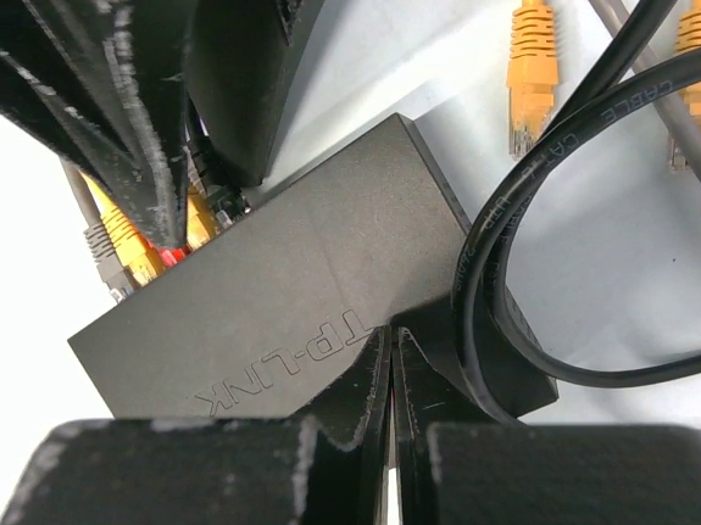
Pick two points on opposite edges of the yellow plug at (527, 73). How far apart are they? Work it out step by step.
Physical size ~ 1.4 cm
Edges: (507, 73), (557, 73)
Size in pixels = 557 - 507 = 50 px
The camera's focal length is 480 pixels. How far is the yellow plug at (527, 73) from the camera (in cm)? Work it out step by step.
Depth = focal length * physical size / size in pixels = 480 * 1.4 / 50 = 13.4 cm
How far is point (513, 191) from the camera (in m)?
0.092
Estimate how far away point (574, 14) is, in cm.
13.9
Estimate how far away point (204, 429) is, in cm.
3.4
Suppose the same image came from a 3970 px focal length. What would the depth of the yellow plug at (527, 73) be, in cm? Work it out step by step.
Depth = focal length * physical size / size in pixels = 3970 * 1.4 / 50 = 111.2 cm
